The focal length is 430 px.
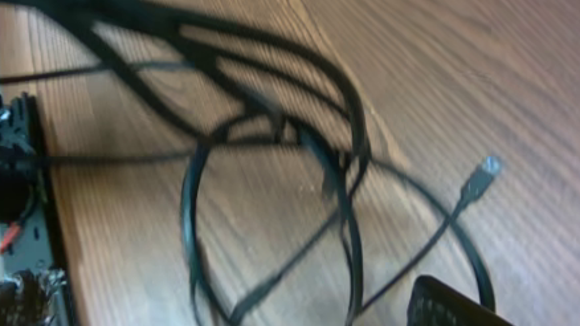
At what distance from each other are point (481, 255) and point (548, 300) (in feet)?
0.16

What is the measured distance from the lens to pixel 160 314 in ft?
1.36

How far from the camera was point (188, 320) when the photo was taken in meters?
0.41

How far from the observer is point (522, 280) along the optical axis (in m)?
0.34

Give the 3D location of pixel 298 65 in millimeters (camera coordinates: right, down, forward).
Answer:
(8, -99, 438)

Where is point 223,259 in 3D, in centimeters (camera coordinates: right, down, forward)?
(-6.5, 9.1, 41.1)

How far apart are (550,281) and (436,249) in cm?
7.5

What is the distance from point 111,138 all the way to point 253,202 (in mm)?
202

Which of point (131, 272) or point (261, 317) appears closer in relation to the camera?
point (261, 317)

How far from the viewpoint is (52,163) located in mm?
506

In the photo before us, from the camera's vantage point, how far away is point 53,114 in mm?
531

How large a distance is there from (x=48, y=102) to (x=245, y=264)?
36.0 cm

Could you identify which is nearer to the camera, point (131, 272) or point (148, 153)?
point (131, 272)

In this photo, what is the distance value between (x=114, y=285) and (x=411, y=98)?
34.8cm

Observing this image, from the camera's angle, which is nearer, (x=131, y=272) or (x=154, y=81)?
(x=131, y=272)

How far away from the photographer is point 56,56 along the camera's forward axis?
1.835 feet

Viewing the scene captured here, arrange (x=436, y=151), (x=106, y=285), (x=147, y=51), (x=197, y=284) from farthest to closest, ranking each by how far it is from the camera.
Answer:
(x=147, y=51) → (x=106, y=285) → (x=197, y=284) → (x=436, y=151)

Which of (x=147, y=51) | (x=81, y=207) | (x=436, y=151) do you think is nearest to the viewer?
(x=436, y=151)

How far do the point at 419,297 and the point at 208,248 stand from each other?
0.34 metres

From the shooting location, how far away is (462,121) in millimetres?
381

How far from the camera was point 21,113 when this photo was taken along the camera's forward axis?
1.707 ft

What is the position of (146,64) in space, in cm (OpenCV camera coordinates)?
(-17.6, -12.1, 50.4)

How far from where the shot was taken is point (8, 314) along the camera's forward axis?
7.4 centimetres
